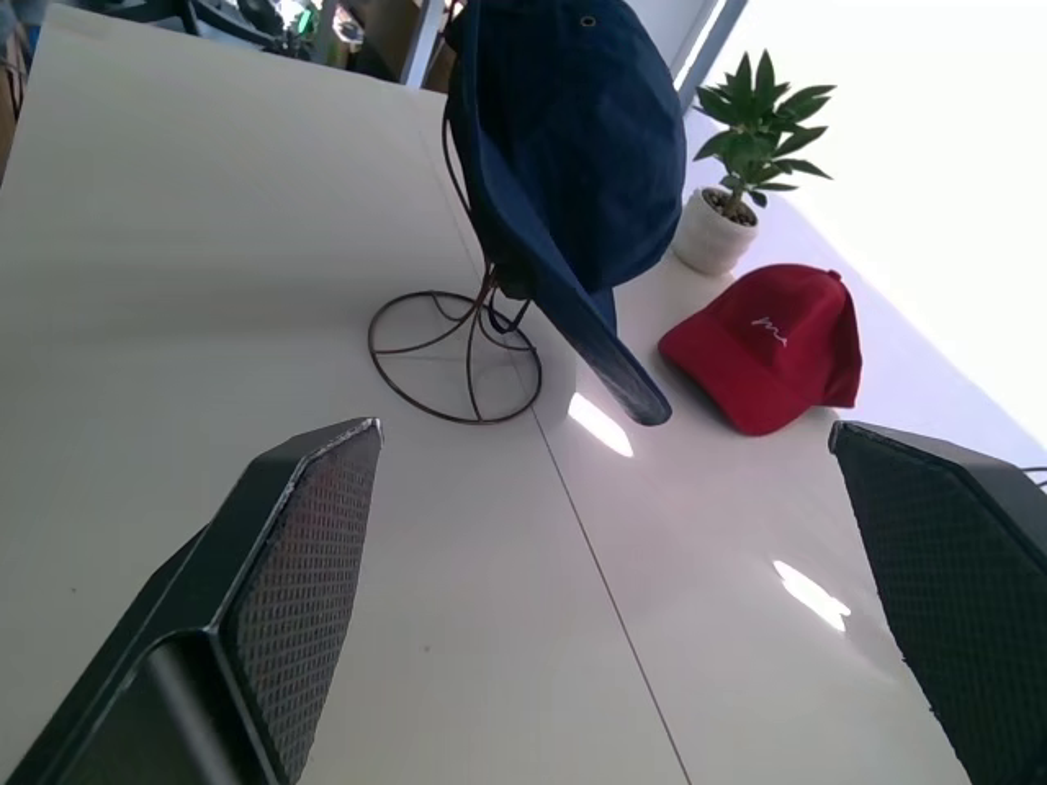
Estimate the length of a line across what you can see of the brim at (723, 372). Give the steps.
Physical size ≈ 15.5 cm
Edge pixels: (672, 329), (784, 424)
Apparent size = sqrt((784 - 672)^2 + (424 - 329)^2) = 147 px
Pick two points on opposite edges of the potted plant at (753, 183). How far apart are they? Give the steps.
Physical size ≈ 22.9 cm
Edge pixels: (742, 254), (773, 65)
Apparent size = sqrt((773 - 742)^2 + (254 - 65)^2) = 192 px
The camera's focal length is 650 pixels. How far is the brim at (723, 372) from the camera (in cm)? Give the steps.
Depth = focal length * physical size / apparent size = 650 * 15.5 / 147 = 68.5 cm
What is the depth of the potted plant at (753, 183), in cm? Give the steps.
Depth = focal length * physical size / apparent size = 650 * 22.9 / 192 = 77.5 cm
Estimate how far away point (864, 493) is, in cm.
9.5
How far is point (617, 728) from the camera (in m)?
0.391
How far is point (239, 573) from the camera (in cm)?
6.1
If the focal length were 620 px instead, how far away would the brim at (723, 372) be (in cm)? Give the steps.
Depth = focal length * physical size / apparent size = 620 * 15.5 / 147 = 65.4 cm
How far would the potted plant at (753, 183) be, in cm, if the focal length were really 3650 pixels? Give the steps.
Depth = focal length * physical size / apparent size = 3650 * 22.9 / 192 = 435.3 cm
